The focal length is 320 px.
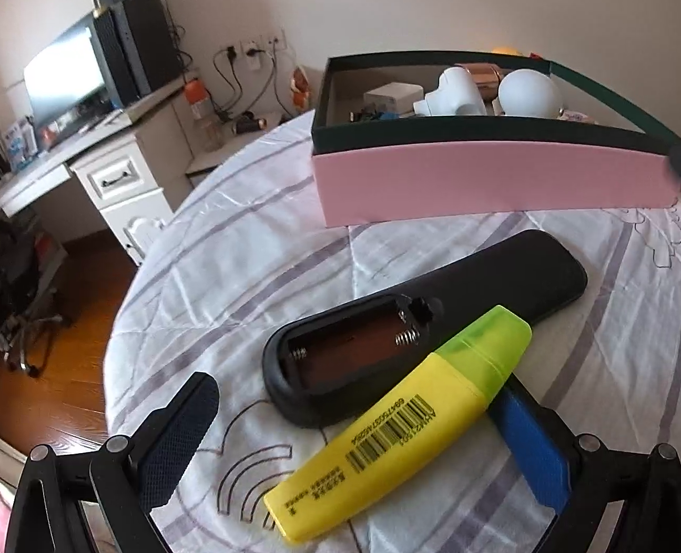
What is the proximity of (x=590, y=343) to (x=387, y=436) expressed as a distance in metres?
0.097

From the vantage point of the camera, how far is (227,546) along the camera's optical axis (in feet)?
0.252

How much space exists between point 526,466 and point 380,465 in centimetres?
4.3

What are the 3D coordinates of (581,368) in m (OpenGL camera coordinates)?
(0.096, -0.037, -0.100)

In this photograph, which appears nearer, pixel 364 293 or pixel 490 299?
pixel 490 299

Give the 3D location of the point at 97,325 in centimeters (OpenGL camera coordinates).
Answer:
(-111.5, -21.9, -116.6)

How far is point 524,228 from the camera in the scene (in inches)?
6.17

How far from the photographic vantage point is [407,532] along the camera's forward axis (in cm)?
7.6

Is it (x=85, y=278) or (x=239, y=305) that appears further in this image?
(x=85, y=278)

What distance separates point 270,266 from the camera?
16.3cm

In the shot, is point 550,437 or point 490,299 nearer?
point 550,437

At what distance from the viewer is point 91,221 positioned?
4.908 feet

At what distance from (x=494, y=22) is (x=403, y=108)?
3.848 ft

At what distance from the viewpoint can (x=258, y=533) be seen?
0.263 ft

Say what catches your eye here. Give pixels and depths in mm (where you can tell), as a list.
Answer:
- monitor (68, 77)
- yellow highlighter (400, 423): 84 mm
- wooden floor (53, 356)
- black remote (410, 330): 116 mm
- white desk (111, 177): 762 mm

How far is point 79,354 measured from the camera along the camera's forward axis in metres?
1.075

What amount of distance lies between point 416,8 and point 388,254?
48.70 inches

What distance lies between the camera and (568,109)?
0.268 meters
